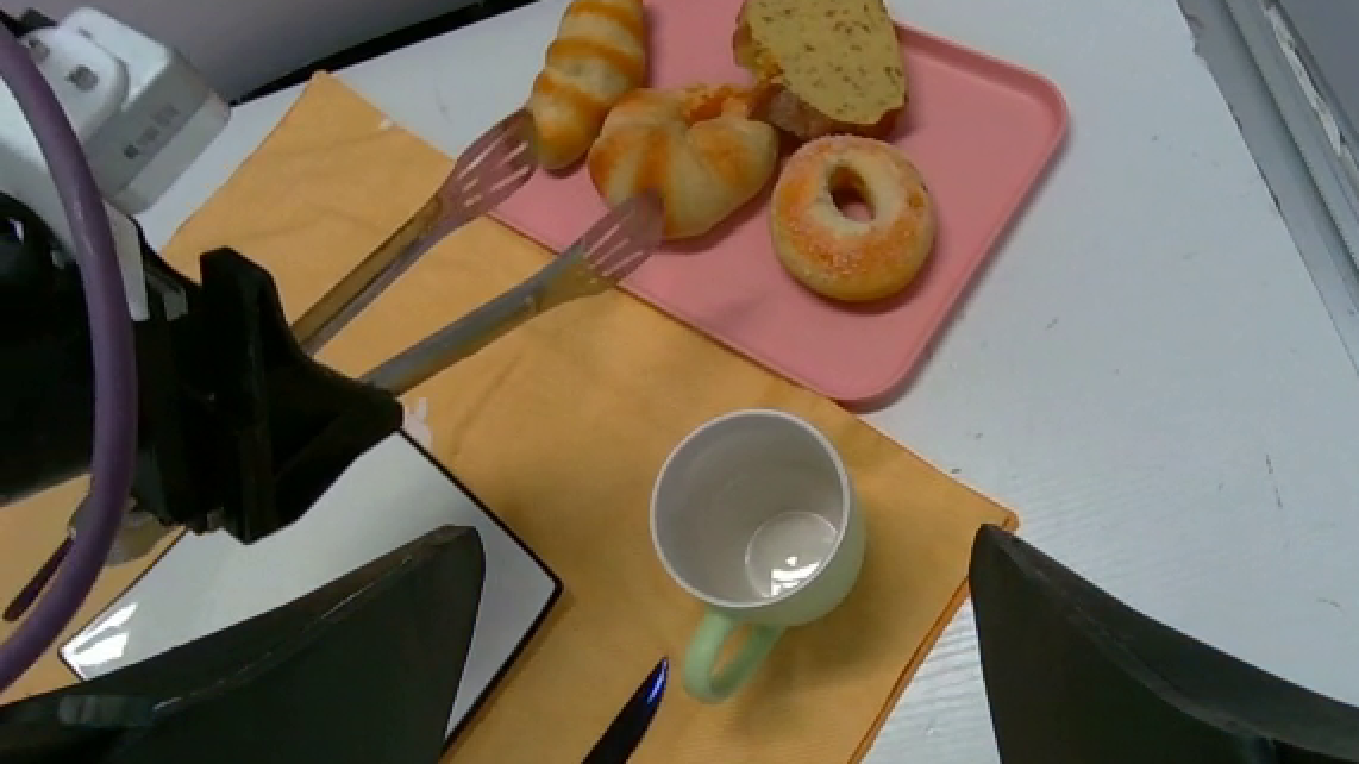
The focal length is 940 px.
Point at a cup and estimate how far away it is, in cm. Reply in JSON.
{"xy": [758, 531], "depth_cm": 45.7}
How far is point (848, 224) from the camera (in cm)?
47.5
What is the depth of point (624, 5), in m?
0.57
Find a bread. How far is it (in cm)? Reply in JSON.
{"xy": [596, 60], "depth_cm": 55.2}
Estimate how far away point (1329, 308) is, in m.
0.44
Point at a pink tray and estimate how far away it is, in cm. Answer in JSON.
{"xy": [981, 127], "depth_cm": 51.8}
